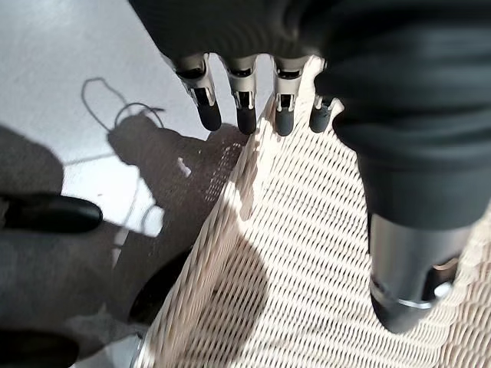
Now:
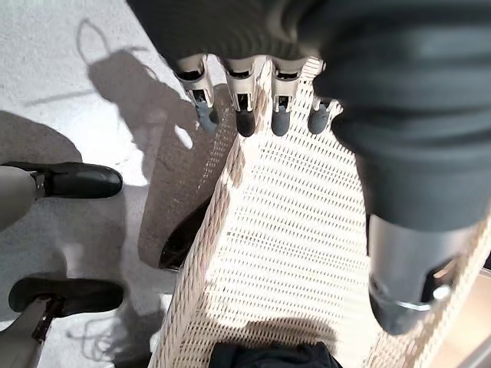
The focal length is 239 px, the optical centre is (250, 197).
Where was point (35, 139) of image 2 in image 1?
[12, 161]
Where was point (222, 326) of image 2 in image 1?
out of view
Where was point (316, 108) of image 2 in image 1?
on the gripper
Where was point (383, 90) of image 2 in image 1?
on the gripper
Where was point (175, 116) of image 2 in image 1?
[171, 150]
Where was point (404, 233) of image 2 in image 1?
on the gripper
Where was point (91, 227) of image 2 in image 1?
[55, 266]
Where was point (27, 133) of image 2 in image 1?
[4, 154]
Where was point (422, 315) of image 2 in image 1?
on the gripper
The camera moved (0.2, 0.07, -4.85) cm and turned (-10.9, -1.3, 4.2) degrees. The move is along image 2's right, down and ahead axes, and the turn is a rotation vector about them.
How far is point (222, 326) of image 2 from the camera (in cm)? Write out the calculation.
Same point in image 1: out of view, so can't triangulate
Depth ≈ 29.7 cm
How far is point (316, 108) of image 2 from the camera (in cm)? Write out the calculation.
Same point in image 1: it moves with the camera, so can't triangulate
Depth ≈ 13.9 cm
